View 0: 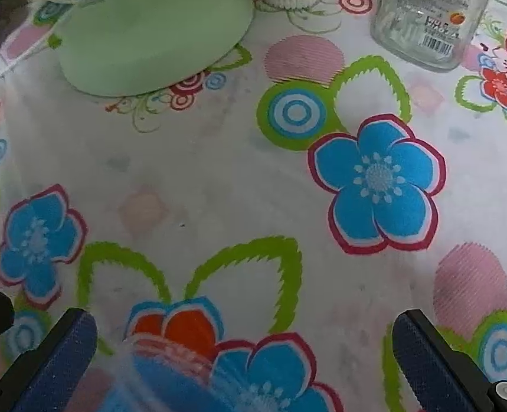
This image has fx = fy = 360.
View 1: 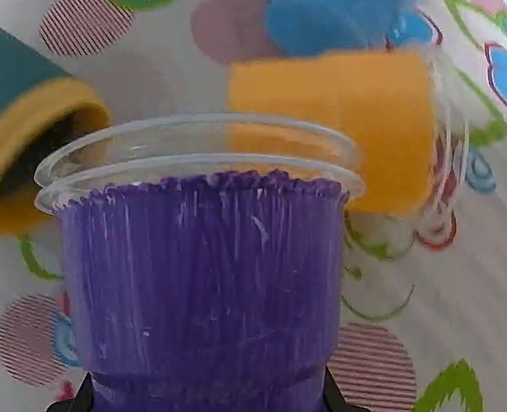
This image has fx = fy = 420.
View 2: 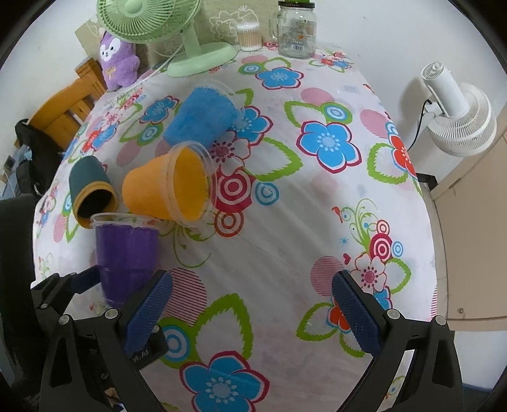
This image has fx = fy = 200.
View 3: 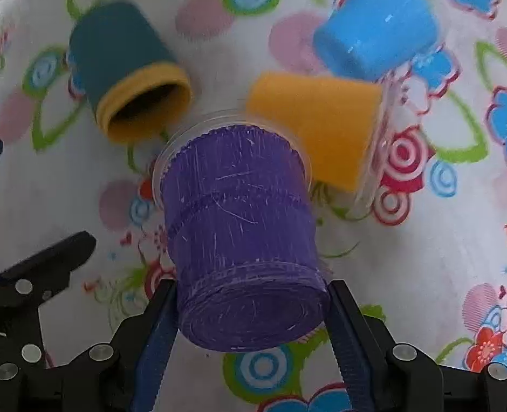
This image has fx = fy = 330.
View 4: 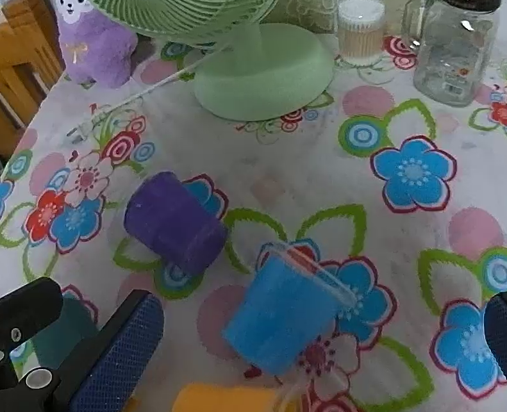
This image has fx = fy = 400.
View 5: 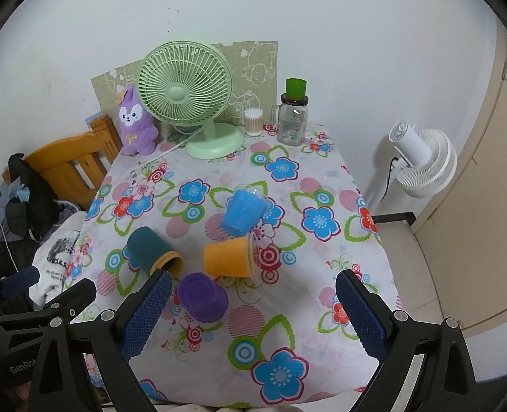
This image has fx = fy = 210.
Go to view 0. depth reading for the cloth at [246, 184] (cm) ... 21.5
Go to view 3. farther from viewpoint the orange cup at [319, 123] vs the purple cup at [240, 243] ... orange cup
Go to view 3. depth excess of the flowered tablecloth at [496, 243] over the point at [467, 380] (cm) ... 14.1
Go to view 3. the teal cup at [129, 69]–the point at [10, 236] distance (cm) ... 17.9
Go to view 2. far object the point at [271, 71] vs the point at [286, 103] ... point at [271, 71]
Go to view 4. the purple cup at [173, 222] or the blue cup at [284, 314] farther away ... purple cup
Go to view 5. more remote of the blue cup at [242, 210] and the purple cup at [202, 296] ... blue cup
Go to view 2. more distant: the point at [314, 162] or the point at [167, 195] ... point at [314, 162]
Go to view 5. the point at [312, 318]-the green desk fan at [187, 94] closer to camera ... point at [312, 318]
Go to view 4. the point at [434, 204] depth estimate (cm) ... 33.7
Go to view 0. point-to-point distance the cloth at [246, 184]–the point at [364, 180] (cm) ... 7.0
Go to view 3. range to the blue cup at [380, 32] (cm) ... 18.1
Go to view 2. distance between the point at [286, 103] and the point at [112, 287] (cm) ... 30.7
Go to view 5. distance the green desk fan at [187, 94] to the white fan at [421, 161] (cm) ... 75.4
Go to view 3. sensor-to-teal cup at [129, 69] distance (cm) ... 18.1
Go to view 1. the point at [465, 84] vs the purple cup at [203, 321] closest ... purple cup at [203, 321]
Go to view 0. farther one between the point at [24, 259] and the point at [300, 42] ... point at [300, 42]
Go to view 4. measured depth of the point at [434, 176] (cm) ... 35.2
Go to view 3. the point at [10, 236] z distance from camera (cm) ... 22.9
